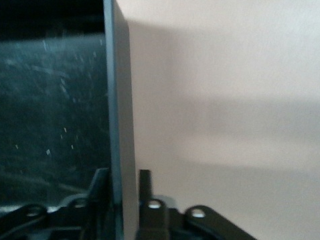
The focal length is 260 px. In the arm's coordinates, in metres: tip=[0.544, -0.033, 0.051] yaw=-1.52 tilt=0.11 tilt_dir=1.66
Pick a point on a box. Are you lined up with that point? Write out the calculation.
Box: at (116, 98)
Where the gripper would land: (125, 186)
Error right in the image ≈ 0.004 m
Error up in the image ≈ 0.062 m
Image right, in the arm's axes = (cos(yaw), sin(yaw)) = (cos(-1.52), sin(-1.52)) = (0.051, -0.999)
Image up, in the arm's axes = (-sin(yaw), cos(yaw)) = (0.999, 0.051)
Move = error right × image right + error up × image up = 0.004 × (0.051, -0.999) + 0.062 × (0.999, 0.051) = (0.062, -0.001) m
New position = tip + move = (0.544, -0.033) + (0.062, -0.001) = (0.606, -0.034) m
Length of the move = √(0.062² + (-0.001)²) = 0.062 m
Lined up (within 0.02 m)? 0.062 ≥ 0.02, so no
